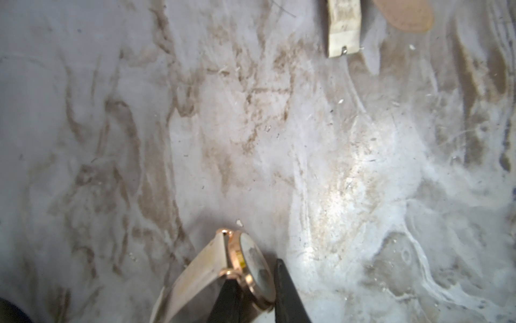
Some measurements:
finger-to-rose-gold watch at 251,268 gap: 0.024 meters
